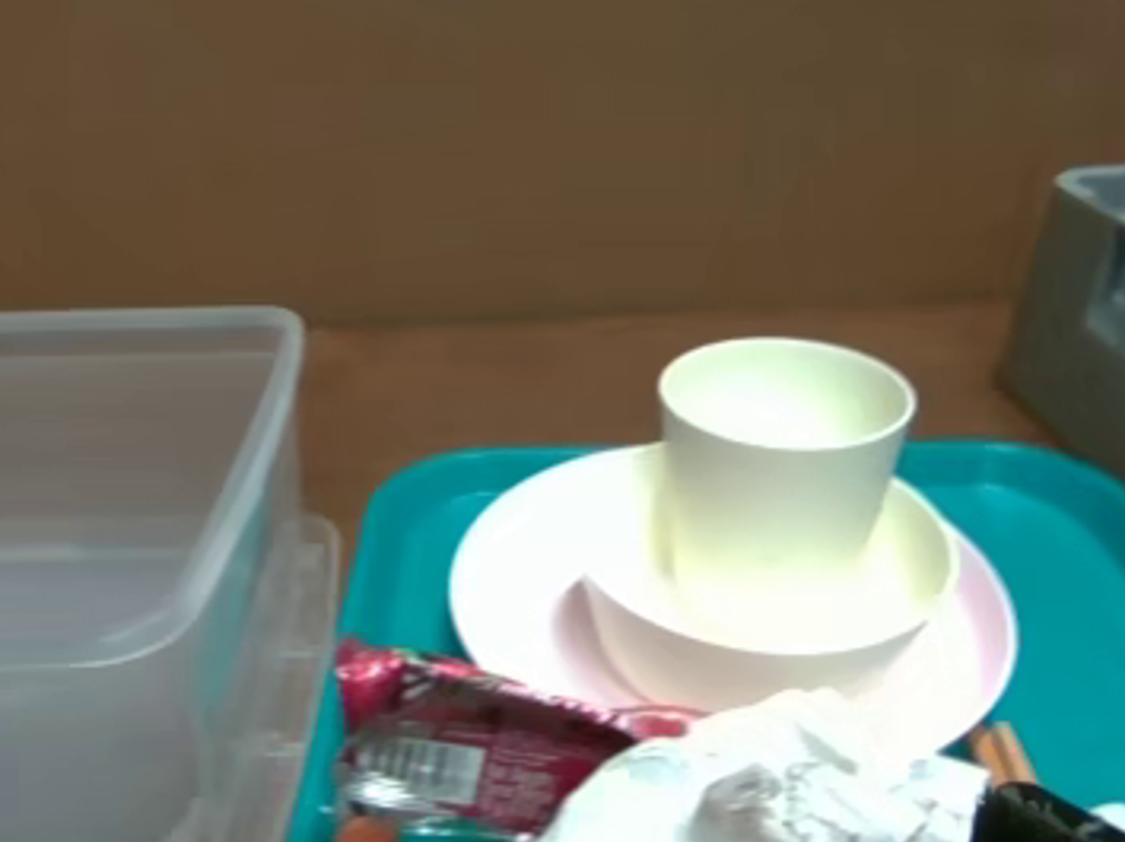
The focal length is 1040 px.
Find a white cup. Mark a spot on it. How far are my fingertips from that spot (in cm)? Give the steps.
Where the fingertips would meet: at (469, 822), depth ≈ 9.5 cm
White cup: at (783, 408), depth ≈ 33.8 cm
Ahead = object depth - fingertip depth = 33.8 - 9.5 = 24.3 cm
Right of the fingertips ≈ 10.0 cm
Down from the fingertips ≈ -5.0 cm
Straight-line distance = sqrt(ahead^2 + right^2 + down^2) = sqrt(24.3^2 + 10.0^2 + (-5.0)^2) = 26.7 cm
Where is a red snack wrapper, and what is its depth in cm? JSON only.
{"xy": [471, 751], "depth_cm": 25.8}
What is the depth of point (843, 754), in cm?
23.5
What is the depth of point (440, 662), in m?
0.24
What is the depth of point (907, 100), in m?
0.55
